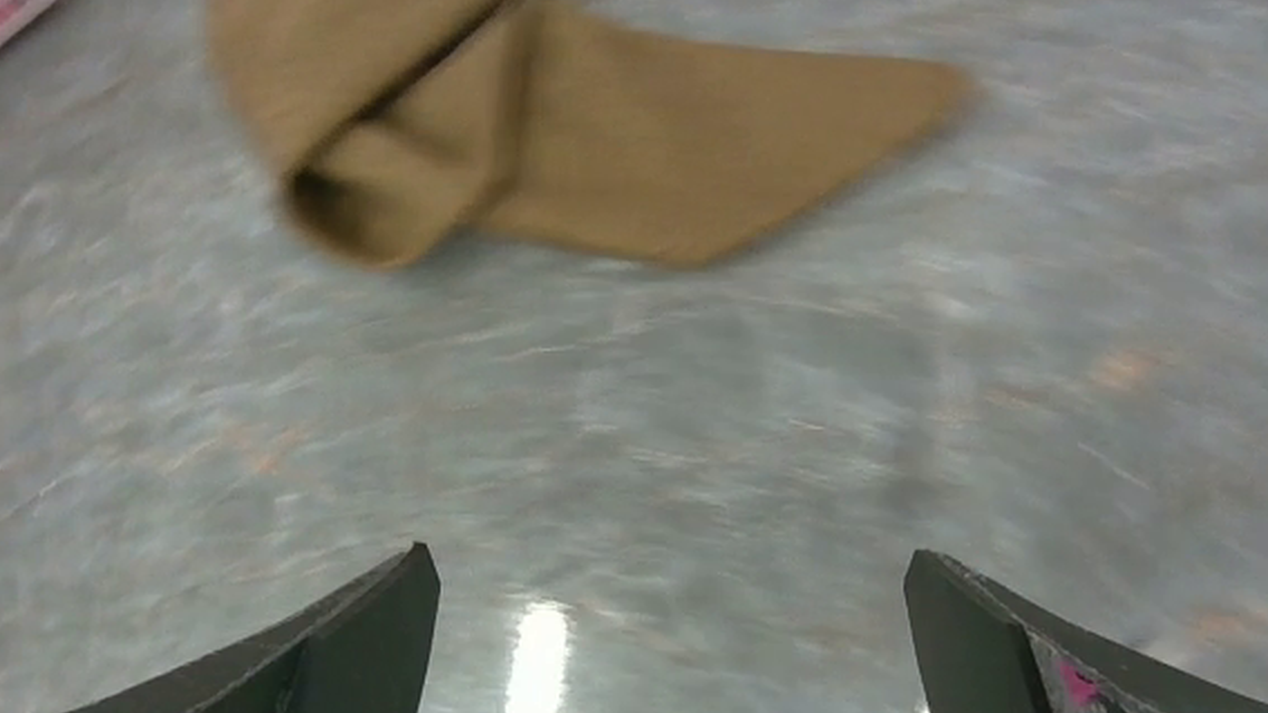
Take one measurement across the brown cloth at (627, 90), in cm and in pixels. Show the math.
Physical size ≈ 31.5 cm
Endpoints: (229, 90), (969, 90)
Apparent size = 969 - 229 = 740 px
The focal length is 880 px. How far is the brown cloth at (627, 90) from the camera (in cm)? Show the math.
Depth = focal length * physical size / apparent size = 880 * 31.5 / 740 = 37.5 cm
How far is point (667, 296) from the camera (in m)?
0.37
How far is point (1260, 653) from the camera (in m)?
0.31
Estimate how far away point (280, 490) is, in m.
0.39
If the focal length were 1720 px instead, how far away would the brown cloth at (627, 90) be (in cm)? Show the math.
Depth = focal length * physical size / apparent size = 1720 * 31.5 / 740 = 73.2 cm
